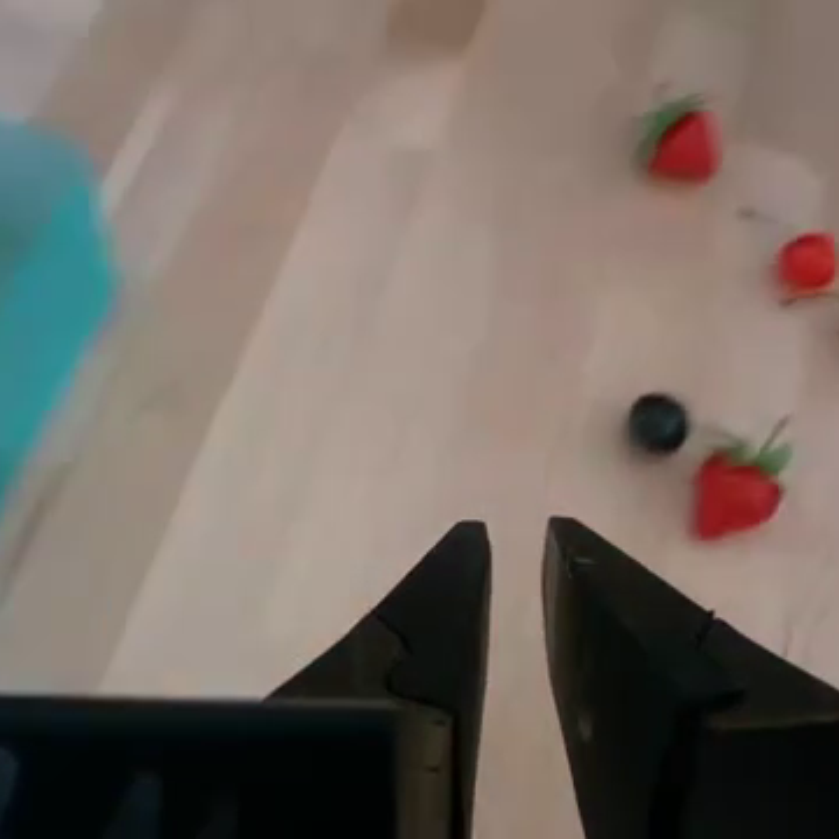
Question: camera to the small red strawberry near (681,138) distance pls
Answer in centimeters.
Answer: 34.8

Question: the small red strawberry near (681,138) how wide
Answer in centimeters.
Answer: 3.4

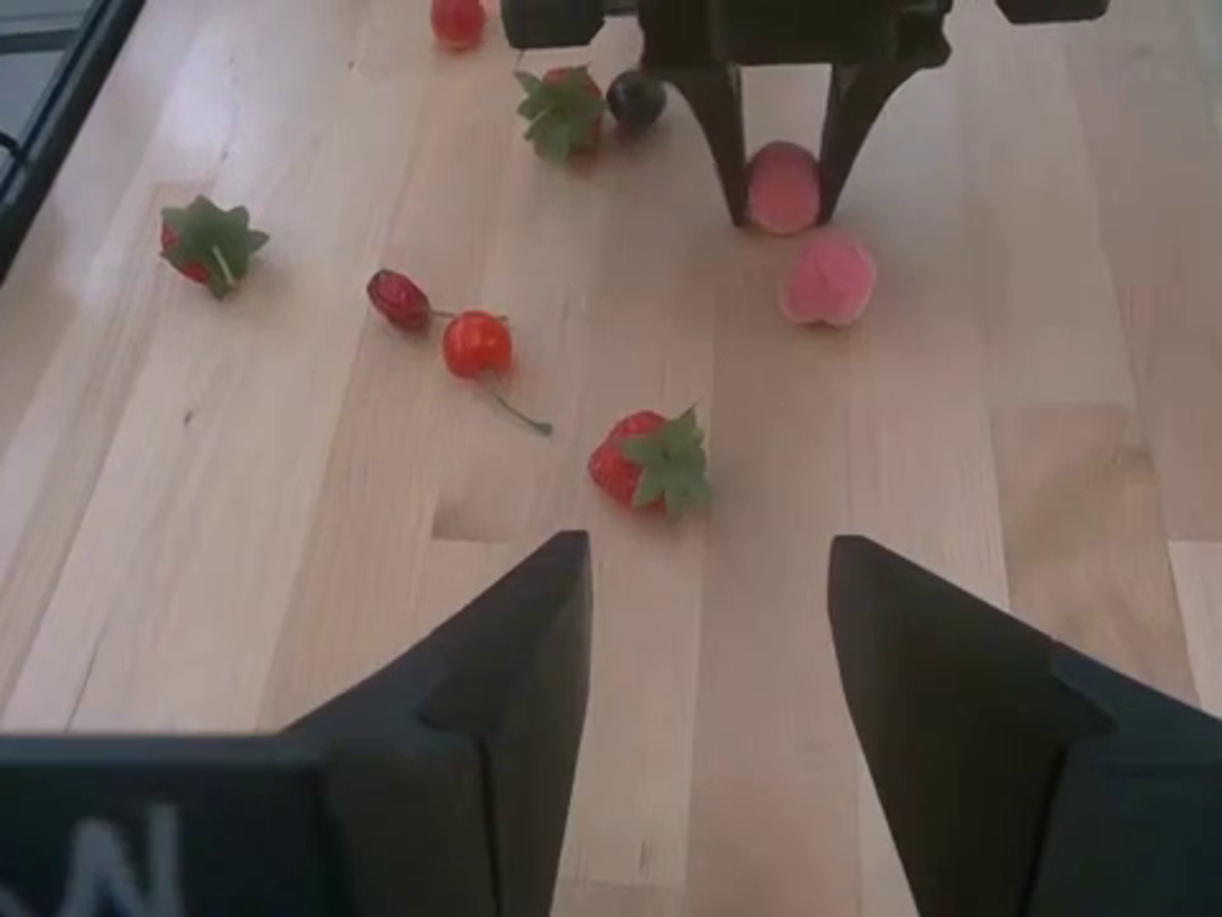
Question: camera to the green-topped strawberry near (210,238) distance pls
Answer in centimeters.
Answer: 33.0

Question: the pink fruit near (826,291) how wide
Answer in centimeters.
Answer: 2.8

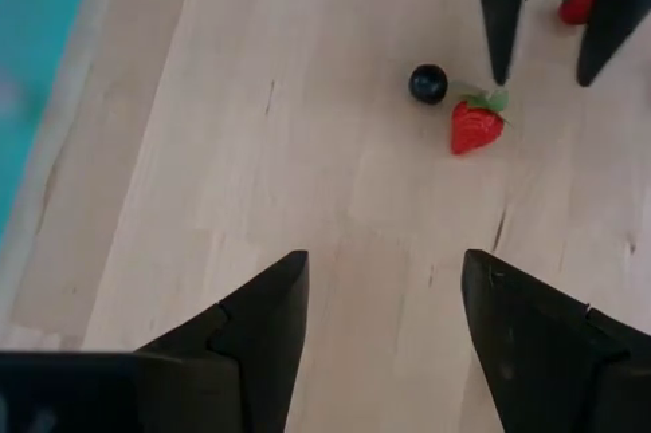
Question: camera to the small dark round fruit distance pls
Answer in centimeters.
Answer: 27.4

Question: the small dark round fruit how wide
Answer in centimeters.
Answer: 2.4

